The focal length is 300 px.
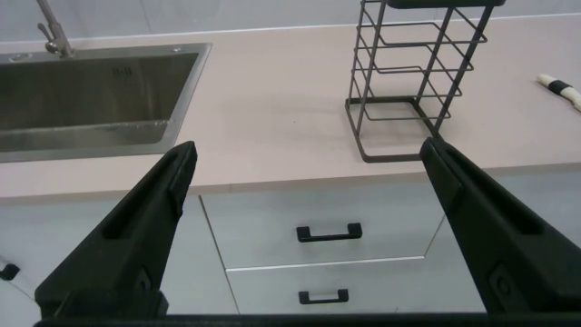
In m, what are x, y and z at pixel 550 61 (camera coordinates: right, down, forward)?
(0.564, -0.226, 0.639)

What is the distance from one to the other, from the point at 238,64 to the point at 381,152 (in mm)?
399

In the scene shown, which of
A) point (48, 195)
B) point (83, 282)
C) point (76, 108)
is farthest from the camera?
point (76, 108)

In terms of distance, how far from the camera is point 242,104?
0.518m

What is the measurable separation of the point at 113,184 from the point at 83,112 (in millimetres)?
478

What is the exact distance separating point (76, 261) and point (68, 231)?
421mm

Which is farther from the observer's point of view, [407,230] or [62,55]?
[62,55]

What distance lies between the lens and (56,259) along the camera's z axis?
44.4cm

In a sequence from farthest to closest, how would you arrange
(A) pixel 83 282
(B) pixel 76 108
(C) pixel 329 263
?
(B) pixel 76 108 → (C) pixel 329 263 → (A) pixel 83 282

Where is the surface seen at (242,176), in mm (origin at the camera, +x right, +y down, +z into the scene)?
(-58, 13, 376)

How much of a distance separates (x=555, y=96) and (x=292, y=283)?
57.2cm

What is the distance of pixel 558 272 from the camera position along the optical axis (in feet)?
0.222

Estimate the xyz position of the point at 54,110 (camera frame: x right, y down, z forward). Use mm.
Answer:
(-572, -136, 720)

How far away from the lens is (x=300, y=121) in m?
0.470

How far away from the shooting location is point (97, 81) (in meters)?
0.694

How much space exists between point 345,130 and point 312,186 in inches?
4.73

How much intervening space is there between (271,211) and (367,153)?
0.150m

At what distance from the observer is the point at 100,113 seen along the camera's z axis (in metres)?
0.727

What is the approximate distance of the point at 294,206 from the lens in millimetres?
402

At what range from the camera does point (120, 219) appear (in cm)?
8.4

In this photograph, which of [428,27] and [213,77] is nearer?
[213,77]

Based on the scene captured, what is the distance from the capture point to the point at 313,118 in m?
0.476

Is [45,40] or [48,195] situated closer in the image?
[48,195]
